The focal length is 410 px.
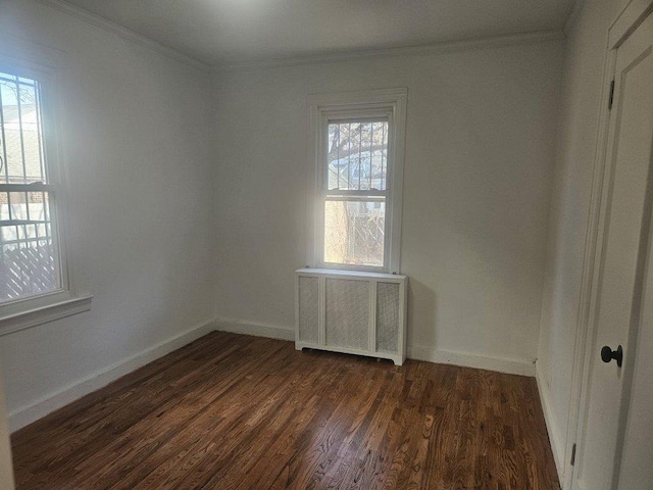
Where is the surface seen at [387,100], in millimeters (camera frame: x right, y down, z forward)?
(508, -1208, 3412)

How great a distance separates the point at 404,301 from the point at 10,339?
271 cm

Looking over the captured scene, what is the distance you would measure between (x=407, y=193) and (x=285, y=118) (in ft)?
4.36

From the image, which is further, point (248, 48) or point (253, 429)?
point (248, 48)

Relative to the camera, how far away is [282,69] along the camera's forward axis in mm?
3709

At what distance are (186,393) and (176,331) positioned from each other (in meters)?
0.94

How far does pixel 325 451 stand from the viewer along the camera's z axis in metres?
2.30

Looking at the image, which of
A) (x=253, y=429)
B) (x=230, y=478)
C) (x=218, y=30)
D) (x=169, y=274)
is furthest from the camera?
(x=169, y=274)

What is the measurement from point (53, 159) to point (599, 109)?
10.0 ft

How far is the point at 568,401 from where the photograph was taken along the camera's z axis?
207 cm

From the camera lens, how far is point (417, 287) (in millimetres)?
3521

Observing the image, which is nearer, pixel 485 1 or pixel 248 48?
pixel 485 1

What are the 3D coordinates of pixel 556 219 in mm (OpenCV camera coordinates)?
(1565, -170, 2773)

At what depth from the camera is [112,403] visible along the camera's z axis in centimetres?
278

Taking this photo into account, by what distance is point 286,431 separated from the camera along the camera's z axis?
98.2 inches

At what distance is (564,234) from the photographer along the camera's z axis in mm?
2445

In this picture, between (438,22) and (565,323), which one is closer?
(565,323)

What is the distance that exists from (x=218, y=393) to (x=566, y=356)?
7.43ft

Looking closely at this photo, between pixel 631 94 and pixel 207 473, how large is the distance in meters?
2.49

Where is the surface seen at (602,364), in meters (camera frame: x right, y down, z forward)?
(1.06, 0.46, 1.57)

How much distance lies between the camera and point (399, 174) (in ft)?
11.3

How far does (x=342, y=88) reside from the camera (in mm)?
3541

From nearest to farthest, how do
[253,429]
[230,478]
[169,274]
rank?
[230,478], [253,429], [169,274]
